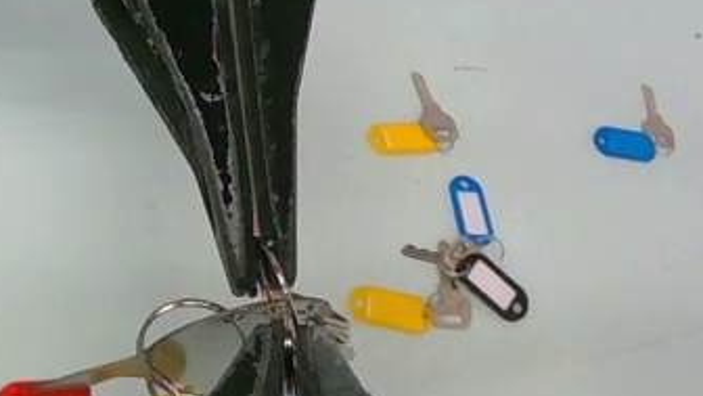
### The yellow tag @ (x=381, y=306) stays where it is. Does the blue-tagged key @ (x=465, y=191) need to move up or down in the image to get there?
Down

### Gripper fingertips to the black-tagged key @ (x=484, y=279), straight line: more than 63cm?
Nope

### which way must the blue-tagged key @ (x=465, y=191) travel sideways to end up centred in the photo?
Left

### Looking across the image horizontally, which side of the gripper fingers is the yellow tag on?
Right

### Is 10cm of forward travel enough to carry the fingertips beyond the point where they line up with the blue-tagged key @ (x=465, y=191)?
Nope

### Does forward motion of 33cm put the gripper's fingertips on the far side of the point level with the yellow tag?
Yep

